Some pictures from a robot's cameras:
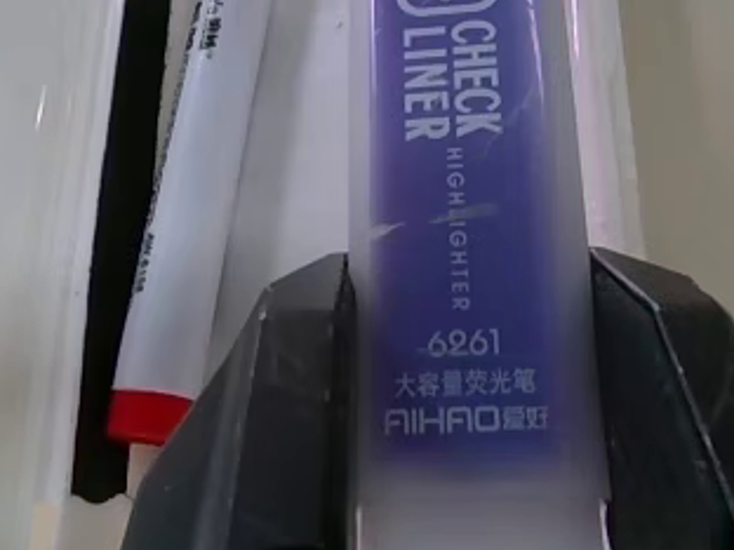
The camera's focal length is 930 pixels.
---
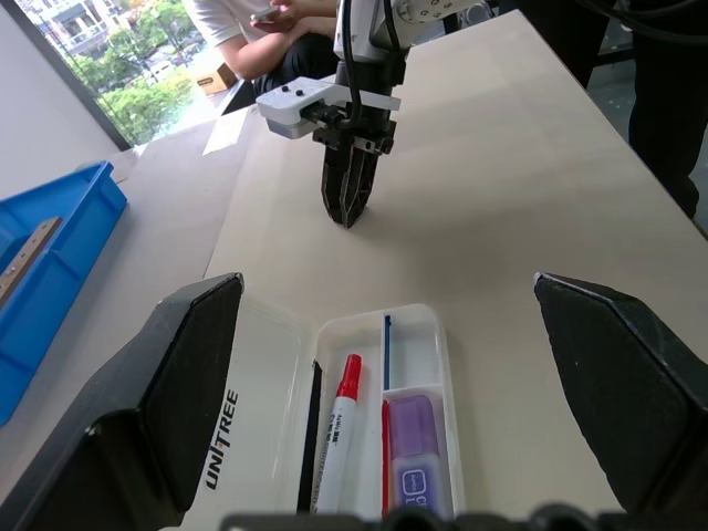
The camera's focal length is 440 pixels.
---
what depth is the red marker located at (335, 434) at 25.6 cm.
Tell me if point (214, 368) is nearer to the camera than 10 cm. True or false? True.
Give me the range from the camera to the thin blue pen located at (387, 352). 28.4 cm.
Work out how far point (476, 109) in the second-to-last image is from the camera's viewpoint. 9.1 cm.
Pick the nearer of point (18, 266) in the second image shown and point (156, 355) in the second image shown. Point (156, 355) in the second image shown.
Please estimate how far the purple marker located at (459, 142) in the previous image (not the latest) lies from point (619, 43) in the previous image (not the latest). 7.3 cm.
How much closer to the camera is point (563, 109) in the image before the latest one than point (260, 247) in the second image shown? 33.6 cm.
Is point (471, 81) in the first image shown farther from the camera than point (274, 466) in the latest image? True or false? False.
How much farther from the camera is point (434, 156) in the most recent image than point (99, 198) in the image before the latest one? 26.4 cm.
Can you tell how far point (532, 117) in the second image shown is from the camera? 41.2 cm.
